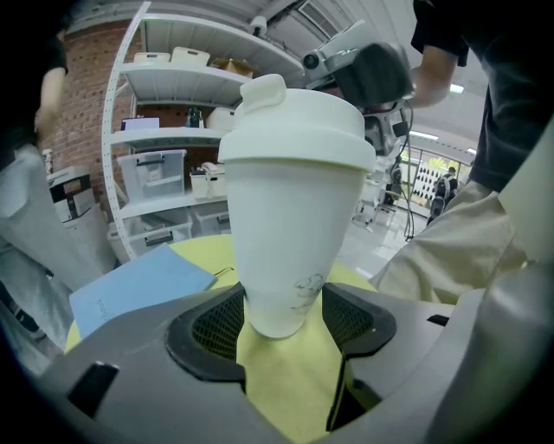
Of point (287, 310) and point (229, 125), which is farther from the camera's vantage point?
point (229, 125)

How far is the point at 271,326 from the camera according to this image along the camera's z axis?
102 millimetres

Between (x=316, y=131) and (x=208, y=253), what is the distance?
282mm

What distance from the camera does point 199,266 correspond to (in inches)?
8.28

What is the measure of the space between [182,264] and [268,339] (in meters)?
0.19

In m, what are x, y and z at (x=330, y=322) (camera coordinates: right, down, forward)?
(0.034, 0.072, 0.076)

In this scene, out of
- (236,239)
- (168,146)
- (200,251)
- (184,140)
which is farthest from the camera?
(168,146)

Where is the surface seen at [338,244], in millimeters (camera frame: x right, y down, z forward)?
(29, 12, 64)

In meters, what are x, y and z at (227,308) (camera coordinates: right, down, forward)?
(-0.030, 0.049, 0.062)

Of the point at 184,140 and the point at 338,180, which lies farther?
the point at 184,140

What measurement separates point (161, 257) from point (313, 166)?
292mm

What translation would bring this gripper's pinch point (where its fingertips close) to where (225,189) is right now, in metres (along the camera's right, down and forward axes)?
(-0.383, -0.262, 0.713)

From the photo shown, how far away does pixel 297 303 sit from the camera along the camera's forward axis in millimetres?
78

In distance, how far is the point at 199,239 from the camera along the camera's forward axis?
282 millimetres

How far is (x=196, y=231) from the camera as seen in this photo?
2.686ft

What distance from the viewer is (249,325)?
0.13 meters

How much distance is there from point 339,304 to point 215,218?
0.97 meters

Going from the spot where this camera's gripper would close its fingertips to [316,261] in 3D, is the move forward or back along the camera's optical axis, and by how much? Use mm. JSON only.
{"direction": "back", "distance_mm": 50}

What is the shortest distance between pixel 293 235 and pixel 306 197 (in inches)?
0.63

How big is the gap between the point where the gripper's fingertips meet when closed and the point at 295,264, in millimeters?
62

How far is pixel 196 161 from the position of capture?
3.834 feet

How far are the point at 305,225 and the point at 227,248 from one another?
26.1 cm

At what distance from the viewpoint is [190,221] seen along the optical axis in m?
0.75

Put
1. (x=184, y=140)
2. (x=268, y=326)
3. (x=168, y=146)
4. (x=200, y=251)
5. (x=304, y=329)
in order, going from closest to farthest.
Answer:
1. (x=268, y=326)
2. (x=304, y=329)
3. (x=200, y=251)
4. (x=184, y=140)
5. (x=168, y=146)

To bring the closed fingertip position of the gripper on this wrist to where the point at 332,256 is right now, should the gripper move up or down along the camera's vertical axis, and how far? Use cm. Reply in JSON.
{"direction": "up", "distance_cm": 3.5}

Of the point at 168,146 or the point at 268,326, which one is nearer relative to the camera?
the point at 268,326

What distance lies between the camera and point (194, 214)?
836 millimetres
